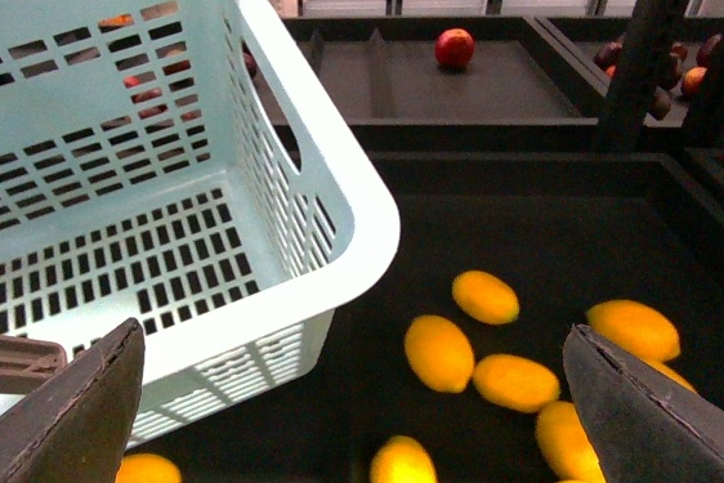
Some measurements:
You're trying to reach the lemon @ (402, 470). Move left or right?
right
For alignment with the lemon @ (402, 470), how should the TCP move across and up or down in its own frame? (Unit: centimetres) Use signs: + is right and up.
[6.4, -30.8]
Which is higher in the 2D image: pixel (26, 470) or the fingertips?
the fingertips
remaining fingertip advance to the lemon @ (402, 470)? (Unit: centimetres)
18.3
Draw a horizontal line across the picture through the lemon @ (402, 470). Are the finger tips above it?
yes
